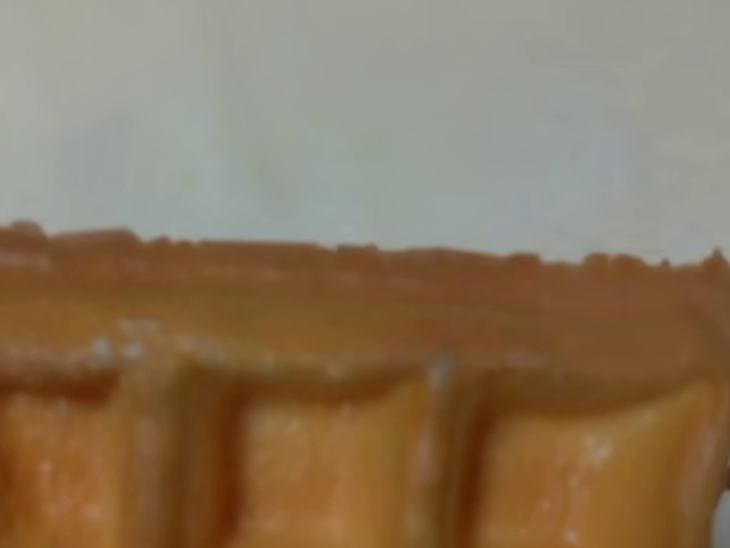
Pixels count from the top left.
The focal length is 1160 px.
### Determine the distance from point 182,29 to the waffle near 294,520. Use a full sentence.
The actual distance between point 182,29 and the waffle near 294,520 is close to 0.194 meters.

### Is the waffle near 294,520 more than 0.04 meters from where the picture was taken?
yes

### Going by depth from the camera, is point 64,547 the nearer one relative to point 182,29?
yes

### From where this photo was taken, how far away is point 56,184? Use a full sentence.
Point 56,184 appears at a camera distance of 0.263 meters.

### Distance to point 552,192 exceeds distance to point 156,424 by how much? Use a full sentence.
Point 552,192 is more remote from the camera than point 156,424 by 0.189 meters.

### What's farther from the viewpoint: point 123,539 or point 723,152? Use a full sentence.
When point 123,539 and point 723,152 are compared by camera distance, the farther is point 723,152.

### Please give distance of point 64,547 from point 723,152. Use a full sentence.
The segment joining point 64,547 and point 723,152 has a length of 0.215 meters.

